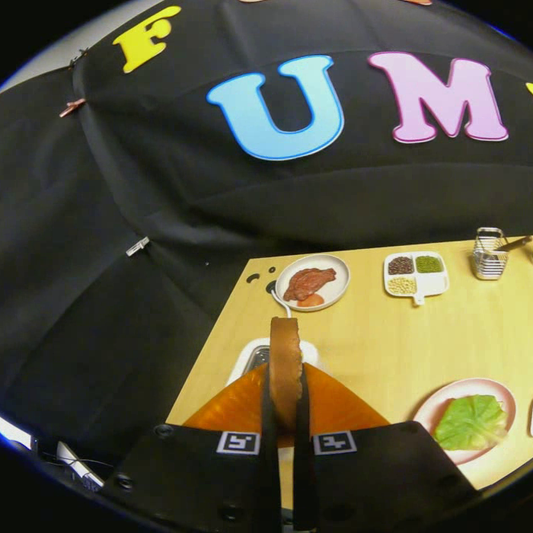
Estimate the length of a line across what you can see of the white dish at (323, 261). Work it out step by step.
Actual size ≈ 19.6 cm
Opposite edges: (276, 282), (348, 282)
Size in the image = 348 - 276 = 72 px
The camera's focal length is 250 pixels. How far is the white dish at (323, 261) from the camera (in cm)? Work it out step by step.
Distance = focal length * actual size / size in the image = 250 * 19.6 / 72 = 68.1 cm
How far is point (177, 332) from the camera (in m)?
0.848
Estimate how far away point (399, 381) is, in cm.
37.3
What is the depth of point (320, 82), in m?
0.416
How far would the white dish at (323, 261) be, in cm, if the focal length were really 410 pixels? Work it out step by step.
Distance = focal length * actual size / size in the image = 410 * 19.6 / 72 = 111.6 cm
